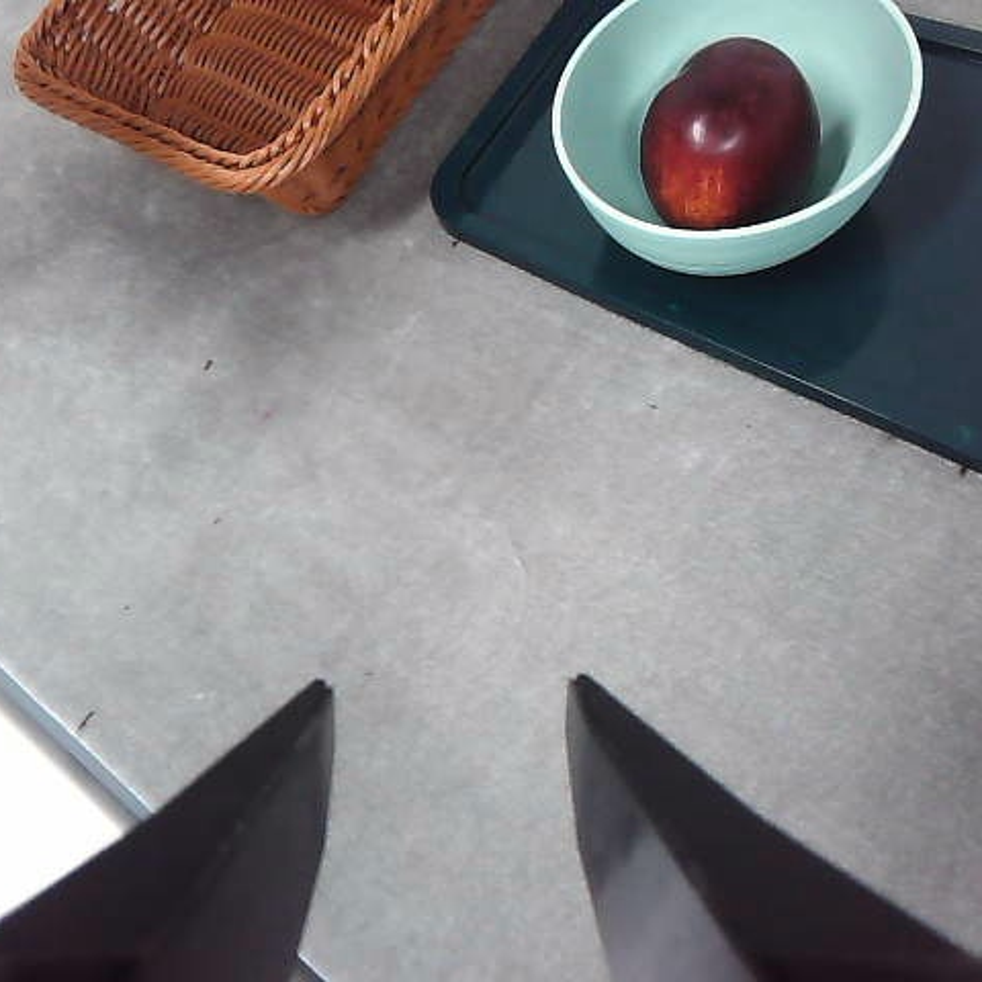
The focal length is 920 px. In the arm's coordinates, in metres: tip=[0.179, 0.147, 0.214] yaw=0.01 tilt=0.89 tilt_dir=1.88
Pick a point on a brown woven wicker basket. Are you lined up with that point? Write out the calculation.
Brown woven wicker basket: pixel (262, 97)
Spot straight below the gripper: (650, 852)
Offset right in the picture ≈ -0.154 m
Offset up in the picture ≈ 0.346 m
Picture right, in the arm's axes = (cos(yaw), sin(yaw)) = (cos(0.01), sin(0.01)) = (1.000, 0.010)
Picture up, in the arm's axes = (-sin(yaw), cos(yaw)) = (-0.010, 1.000)
Move = offset right × picture right + offset up × picture up = -0.154 × (1.000, 0.010) + 0.346 × (-0.010, 1.000) = (-0.157, 0.344) m
New position = tip + move = (0.179, 0.147) + (-0.157, 0.344) = (0.022, 0.491) m
Length of the move = √((-0.157)² + 0.344²) = 0.378 m
Lined up (within 0.02 m)? 0.378 ≥ 0.02, so no
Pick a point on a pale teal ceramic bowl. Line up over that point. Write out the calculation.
Pale teal ceramic bowl: pixel (854, 50)
Spot straight below the gripper: (650, 852)
Offset right in the picture ≈ 0.101 m
Offset up in the picture ≈ 0.257 m
Picture right, in the arm's axes = (cos(yaw), sin(yaw)) = (cos(0.01), sin(0.01)) = (1.000, 0.010)
Picture up, in the arm's axes = (-sin(yaw), cos(yaw)) = (-0.010, 1.000)
Move = offset right × picture right + offset up × picture up = 0.101 × (1.000, 0.010) + 0.257 × (-0.010, 1.000) = (0.098, 0.258) m
New position = tip + move = (0.179, 0.147) + (0.098, 0.258) = (0.277, 0.405) m
Length of the move = √(0.098² + 0.258²) = 0.276 m
Lined up to begin with (within 0.02 m)? 0.276 ≥ 0.02, so no
